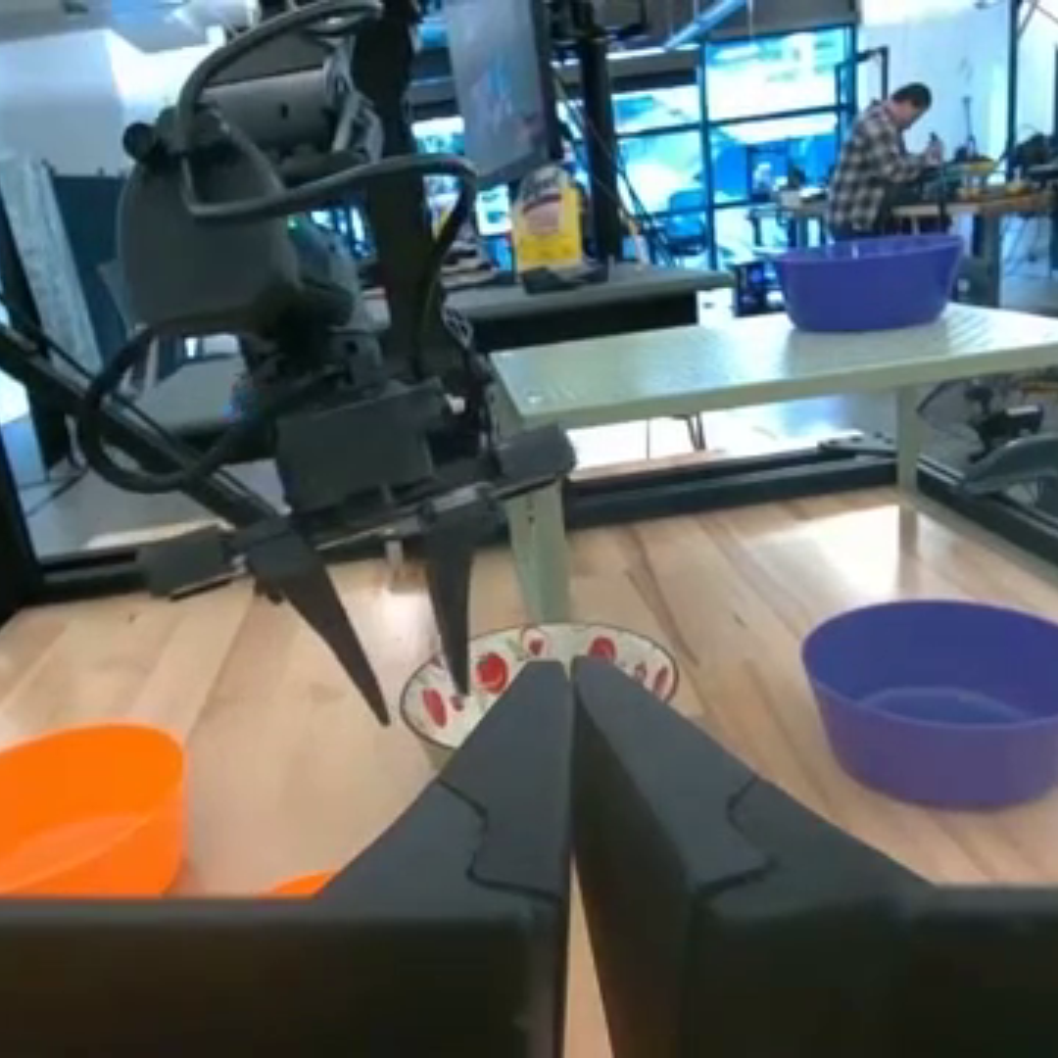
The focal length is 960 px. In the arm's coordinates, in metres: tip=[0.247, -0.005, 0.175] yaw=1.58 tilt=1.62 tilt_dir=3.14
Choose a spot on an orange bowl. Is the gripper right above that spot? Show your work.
Orange bowl: pixel (54, 821)
Going straight down, the gripper lands: below the picture
Gap right in the picture ≈ -0.232 m
Gap up in the picture ≈ 0.286 m
Picture right, in the arm's axes = (cos(yaw), sin(yaw)) = (cos(1.58), sin(1.58)) = (-0.009, 1.000)
Picture up, in the arm's axes = (-sin(yaw), cos(yaw)) = (-1.000, -0.009)
Move = gap right · picture right + gap up · picture up = -0.232 · (-0.009, 1.000) + 0.286 · (-1.000, -0.009) = (-0.284, -0.235) m
Goal = tip + move = (0.247, -0.005) + (-0.284, -0.235) = (-0.037, -0.240) m
Distance to move = √((-0.284)² + (-0.235)²) = 0.369 m
Lined up (within 0.02 m)? 0.369 ≥ 0.02, so no
